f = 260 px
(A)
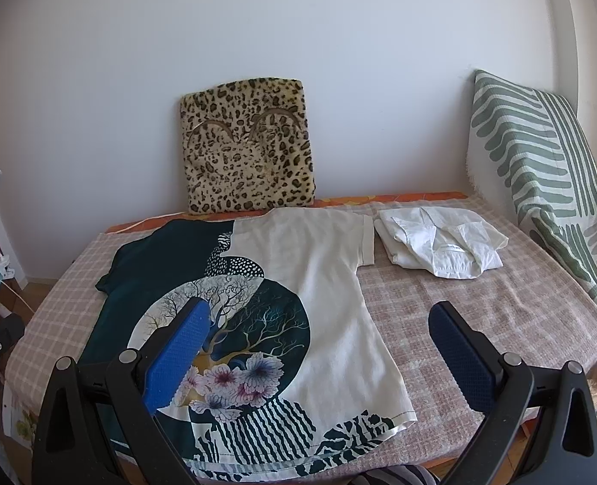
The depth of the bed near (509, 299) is 33.0 cm.
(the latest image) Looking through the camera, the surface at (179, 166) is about 75.4 cm away.
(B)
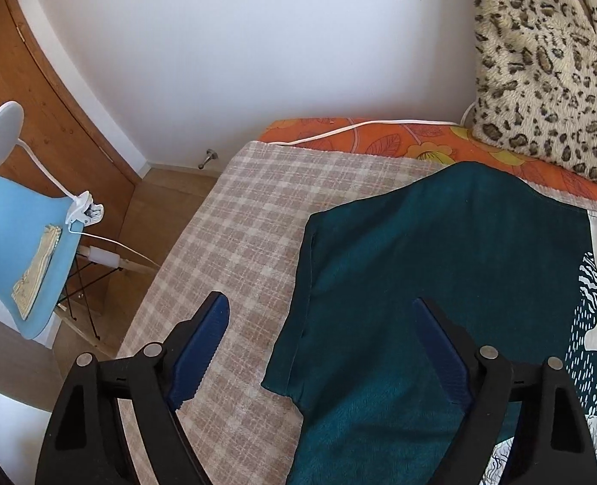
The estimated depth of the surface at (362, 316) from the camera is 21.5 cm.
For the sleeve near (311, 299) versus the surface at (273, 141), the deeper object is the surface at (273, 141).
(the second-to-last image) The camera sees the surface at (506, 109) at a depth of 53.8 cm.
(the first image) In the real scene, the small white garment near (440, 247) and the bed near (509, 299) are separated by 16.0 cm, point to point.
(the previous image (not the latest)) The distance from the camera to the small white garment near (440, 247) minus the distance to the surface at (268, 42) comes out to -15.8 cm.
